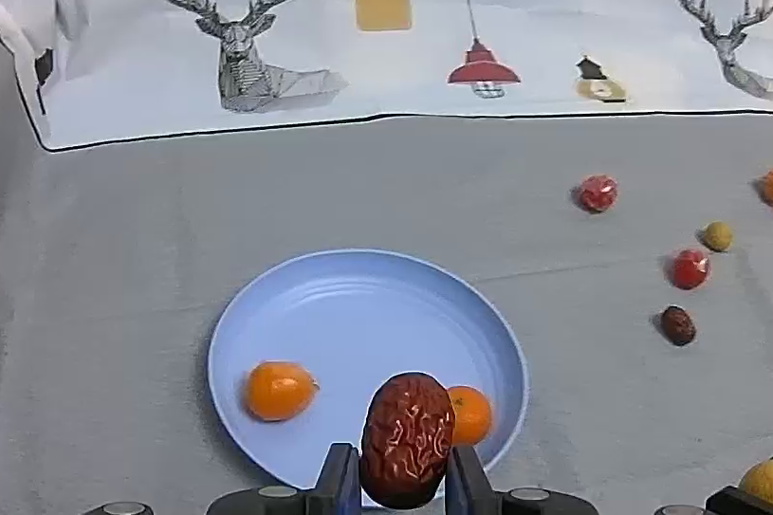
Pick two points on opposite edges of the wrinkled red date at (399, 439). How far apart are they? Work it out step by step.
Real span ≈ 1.9 cm
Endpoints: (363, 434), (451, 447)
Span in pixels = √((451 - 363)² + (447 - 434)²) = 89 px
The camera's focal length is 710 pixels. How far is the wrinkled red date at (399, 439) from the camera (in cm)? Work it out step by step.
Depth = focal length × real span / span in pixels = 710 × 1.9 / 89 = 15.2 cm
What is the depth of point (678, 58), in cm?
80.2
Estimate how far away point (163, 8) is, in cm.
63.0
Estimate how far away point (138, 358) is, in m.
0.439
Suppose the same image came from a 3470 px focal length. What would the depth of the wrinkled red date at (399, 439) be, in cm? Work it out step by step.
Depth = focal length × real span / span in pixels = 3470 × 1.9 / 89 = 74.1 cm
